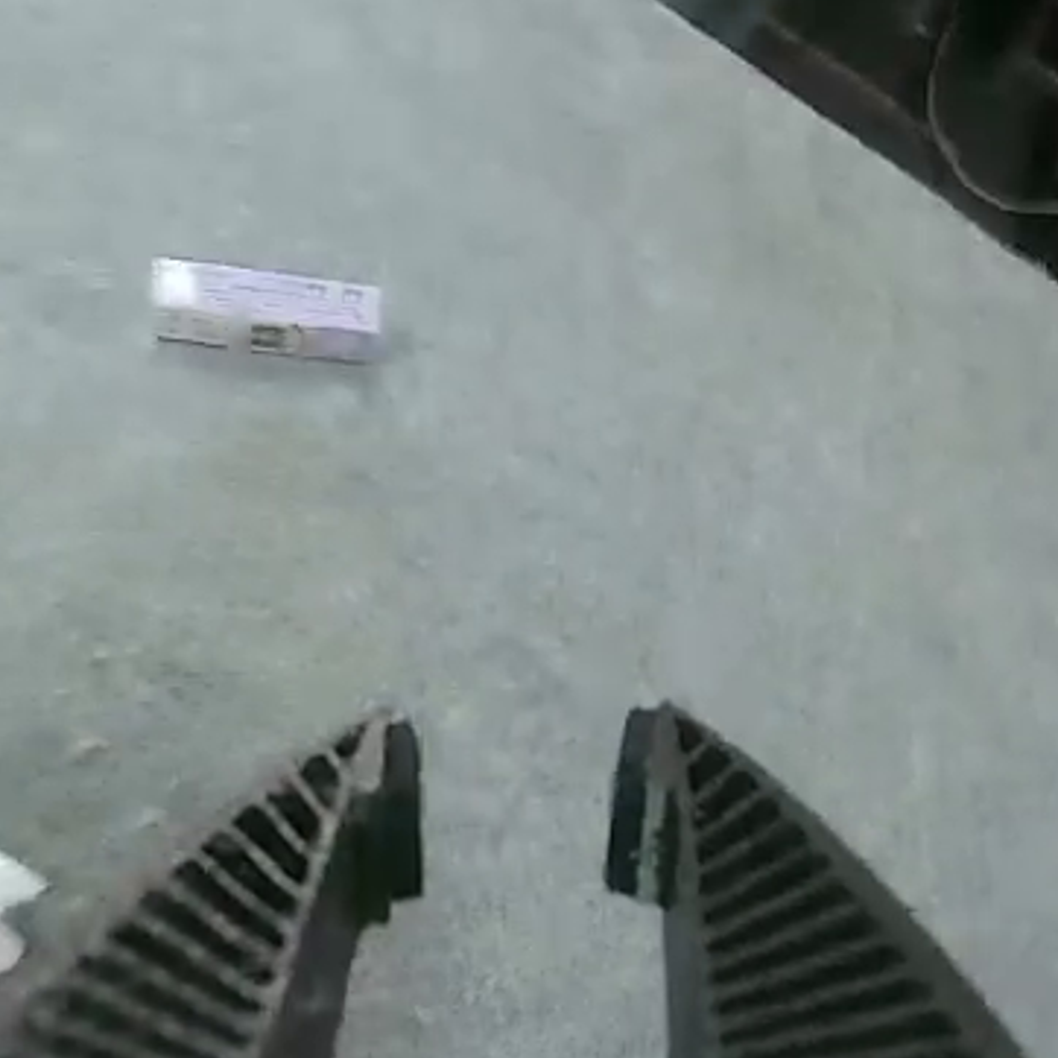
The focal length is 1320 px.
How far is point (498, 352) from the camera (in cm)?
38.5
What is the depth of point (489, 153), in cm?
41.3
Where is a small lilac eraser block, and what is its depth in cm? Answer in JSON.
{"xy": [264, 314], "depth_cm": 36.7}
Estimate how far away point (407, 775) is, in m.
0.132
